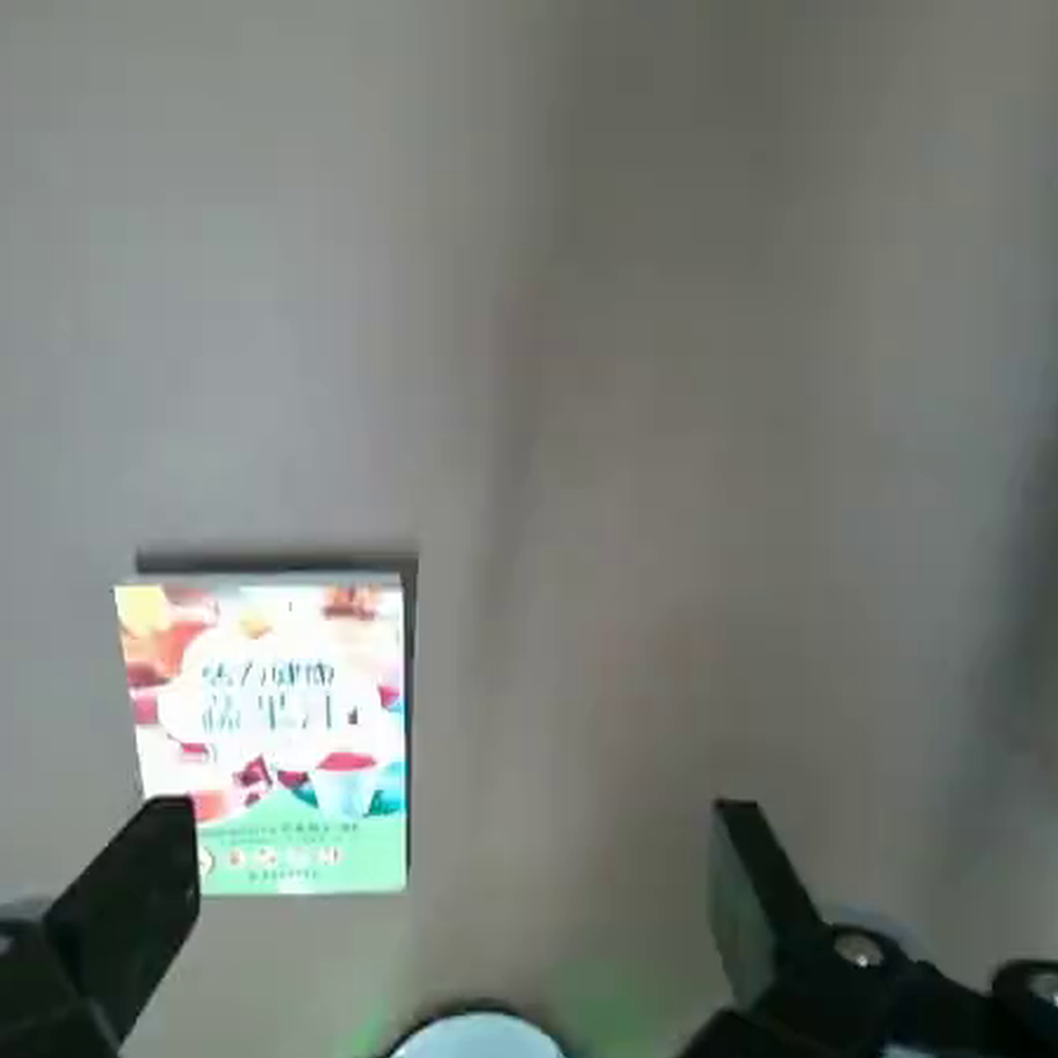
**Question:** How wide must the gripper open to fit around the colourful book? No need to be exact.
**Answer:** 0.17 metres

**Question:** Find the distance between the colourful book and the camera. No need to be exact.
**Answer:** 0.58 metres

